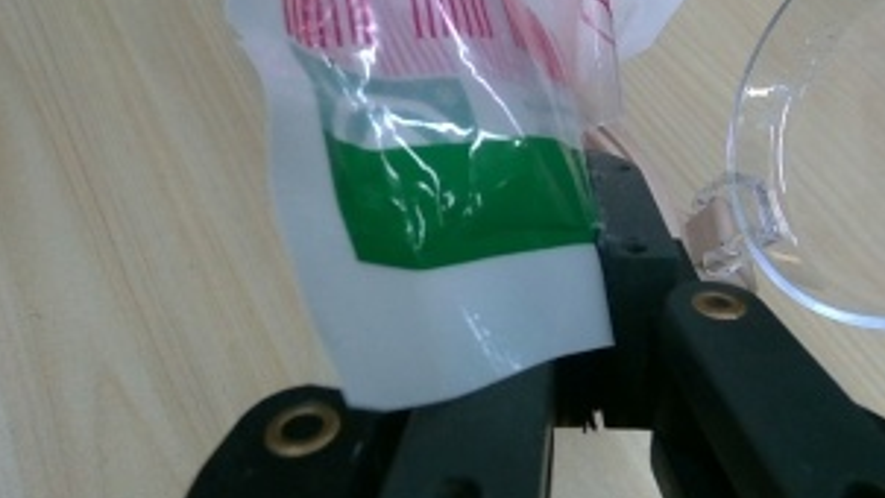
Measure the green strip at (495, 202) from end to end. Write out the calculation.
Physical size ≈ 3.1 cm
Edges: (337, 201), (586, 204)
Size in the image = √((586 − 337)² + (204 − 201)²) = 249 px
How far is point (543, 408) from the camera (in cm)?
6.1
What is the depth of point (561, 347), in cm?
7.1
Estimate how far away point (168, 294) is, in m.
0.194
